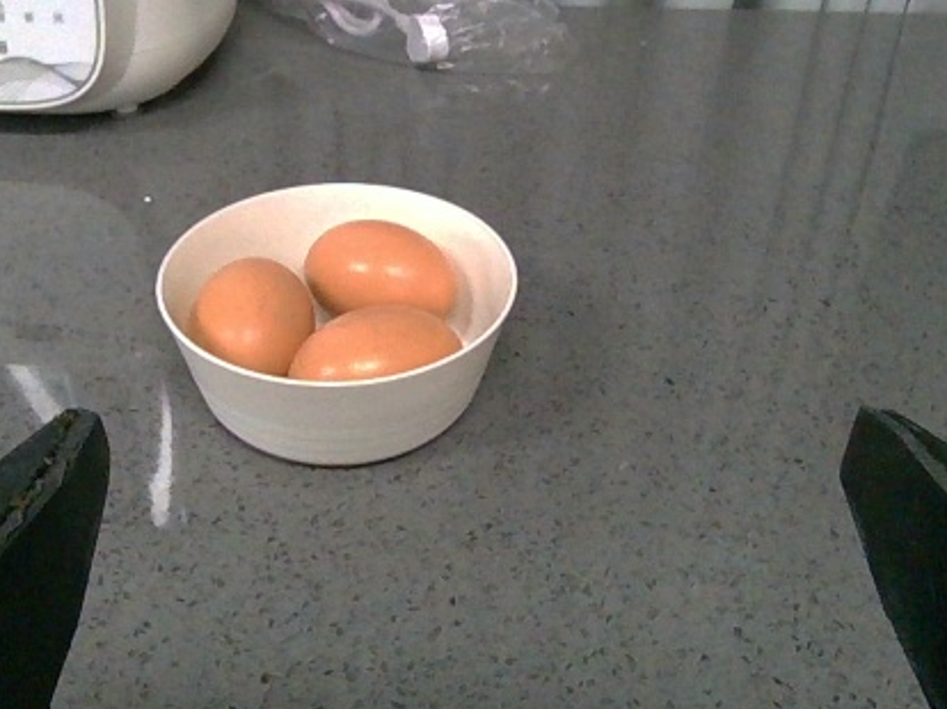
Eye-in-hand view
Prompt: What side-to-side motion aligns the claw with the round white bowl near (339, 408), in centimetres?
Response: 2.1 left

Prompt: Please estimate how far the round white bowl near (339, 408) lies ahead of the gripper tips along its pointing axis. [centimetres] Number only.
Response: 12.6

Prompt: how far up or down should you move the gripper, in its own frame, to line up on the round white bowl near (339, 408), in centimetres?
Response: 10.6 down

